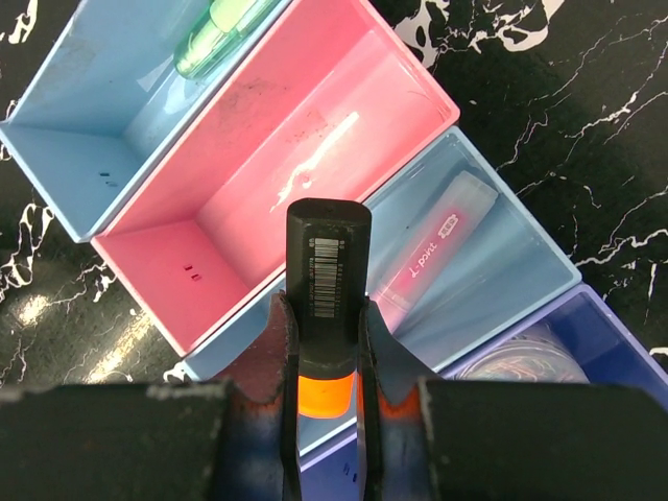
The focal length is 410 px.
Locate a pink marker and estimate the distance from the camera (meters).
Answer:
(433,251), 0.210 meters

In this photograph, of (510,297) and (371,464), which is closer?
(371,464)

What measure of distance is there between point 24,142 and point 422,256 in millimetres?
211

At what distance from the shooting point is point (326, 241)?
0.12 m

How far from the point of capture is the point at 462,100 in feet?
0.69

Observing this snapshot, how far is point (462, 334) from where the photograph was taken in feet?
0.58

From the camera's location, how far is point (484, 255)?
0.723ft

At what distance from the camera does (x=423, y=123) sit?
211mm

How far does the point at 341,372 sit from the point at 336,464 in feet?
0.38

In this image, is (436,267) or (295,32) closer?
(295,32)

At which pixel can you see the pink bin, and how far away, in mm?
(271, 157), 241 mm

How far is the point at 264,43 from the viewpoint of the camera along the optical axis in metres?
0.16

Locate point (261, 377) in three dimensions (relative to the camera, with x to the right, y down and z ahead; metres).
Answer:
(-0.015, 0.024, 0.079)

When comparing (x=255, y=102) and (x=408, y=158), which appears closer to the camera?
(x=408, y=158)

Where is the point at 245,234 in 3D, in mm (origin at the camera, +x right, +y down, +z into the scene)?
(-58, -13, 257)

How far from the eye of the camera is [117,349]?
1.035ft

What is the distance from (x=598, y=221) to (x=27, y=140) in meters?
0.29

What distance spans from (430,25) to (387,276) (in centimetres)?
13.1

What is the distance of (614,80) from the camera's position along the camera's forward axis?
0.624 ft
